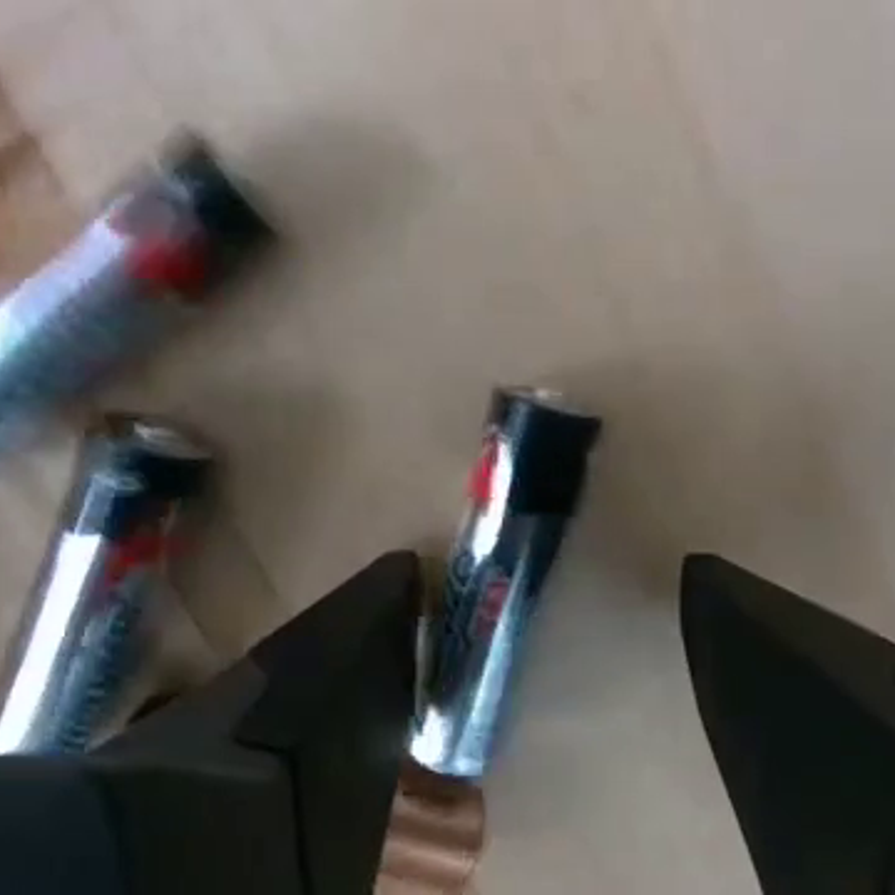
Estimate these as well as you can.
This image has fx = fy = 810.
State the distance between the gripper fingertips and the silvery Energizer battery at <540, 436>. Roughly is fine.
~24 millimeters
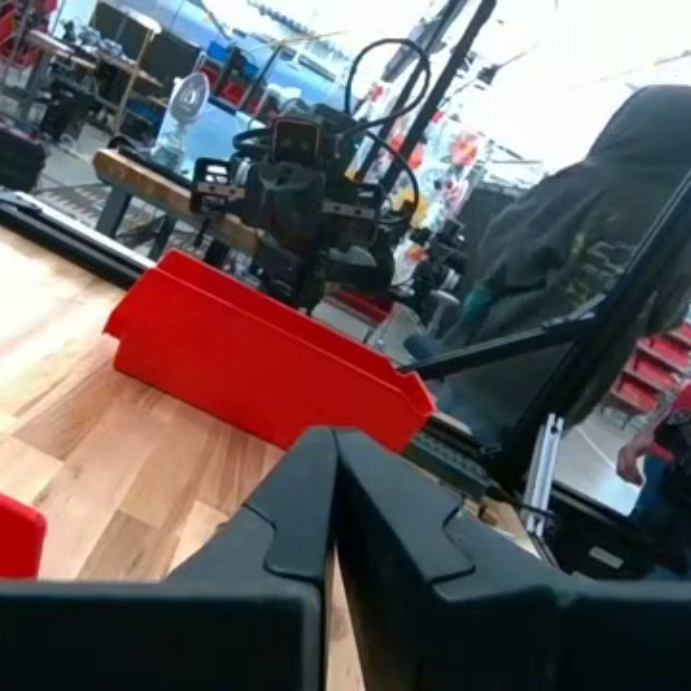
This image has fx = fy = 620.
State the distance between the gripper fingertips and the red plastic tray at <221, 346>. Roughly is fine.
~439 millimeters
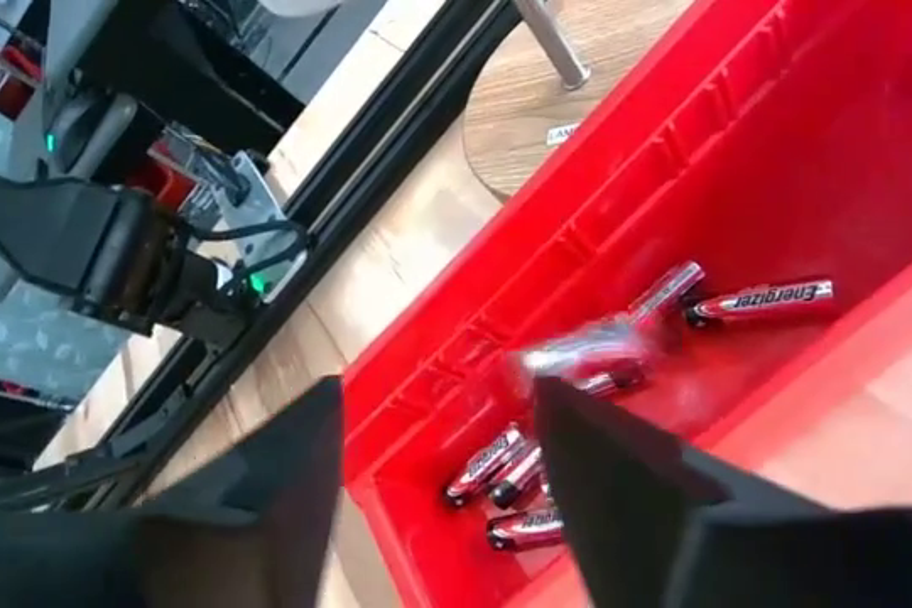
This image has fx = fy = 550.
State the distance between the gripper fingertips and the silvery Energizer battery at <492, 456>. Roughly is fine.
~147 millimeters
